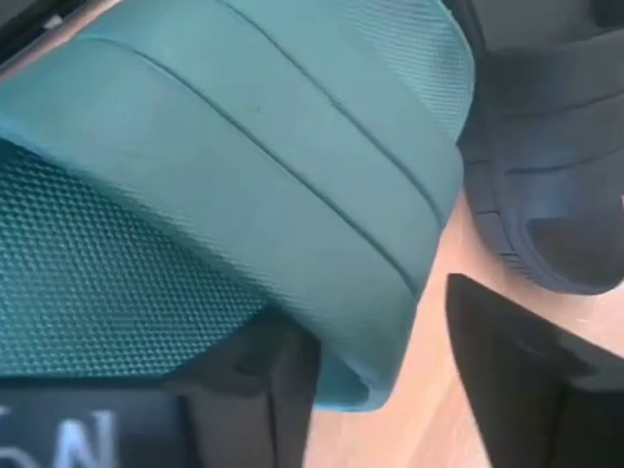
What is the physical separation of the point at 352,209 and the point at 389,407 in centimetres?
10.9

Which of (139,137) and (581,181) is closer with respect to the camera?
(139,137)

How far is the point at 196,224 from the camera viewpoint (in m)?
0.081

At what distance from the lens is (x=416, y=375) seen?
0.179 meters

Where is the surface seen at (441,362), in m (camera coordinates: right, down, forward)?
(0.059, 0.058, 0.186)

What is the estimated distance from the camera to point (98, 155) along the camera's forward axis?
0.243 ft

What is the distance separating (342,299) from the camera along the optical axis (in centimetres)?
8.9

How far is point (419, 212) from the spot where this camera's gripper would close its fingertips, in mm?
26

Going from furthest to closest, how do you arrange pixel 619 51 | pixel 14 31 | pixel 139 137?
pixel 619 51 → pixel 14 31 → pixel 139 137

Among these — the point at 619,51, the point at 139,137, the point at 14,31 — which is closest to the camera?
the point at 139,137

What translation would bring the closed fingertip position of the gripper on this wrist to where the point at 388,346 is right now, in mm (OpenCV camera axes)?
(-1, 7, -14)

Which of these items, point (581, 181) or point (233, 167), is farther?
point (581, 181)

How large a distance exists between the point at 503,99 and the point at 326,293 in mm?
116

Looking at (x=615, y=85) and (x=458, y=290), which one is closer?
(x=458, y=290)

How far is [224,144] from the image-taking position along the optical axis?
0.283ft

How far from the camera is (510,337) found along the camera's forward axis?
0.232 ft

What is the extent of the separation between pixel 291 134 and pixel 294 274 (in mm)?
31

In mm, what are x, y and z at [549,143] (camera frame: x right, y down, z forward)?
(90, -34, 153)

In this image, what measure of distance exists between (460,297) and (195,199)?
0.060 m

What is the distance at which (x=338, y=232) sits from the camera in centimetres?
9.5

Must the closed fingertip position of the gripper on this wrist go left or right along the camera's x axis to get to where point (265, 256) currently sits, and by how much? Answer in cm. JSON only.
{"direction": "left", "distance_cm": 2.7}

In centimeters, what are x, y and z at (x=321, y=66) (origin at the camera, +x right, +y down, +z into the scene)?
(0.3, -4.1, 10.3)

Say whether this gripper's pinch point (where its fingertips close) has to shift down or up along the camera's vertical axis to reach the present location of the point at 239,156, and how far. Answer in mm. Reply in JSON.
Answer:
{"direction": "up", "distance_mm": 34}

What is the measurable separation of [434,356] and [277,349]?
0.439 ft

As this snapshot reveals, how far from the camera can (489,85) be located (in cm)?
15.8

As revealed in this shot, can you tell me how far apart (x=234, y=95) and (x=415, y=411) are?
150mm

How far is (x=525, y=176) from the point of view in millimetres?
159
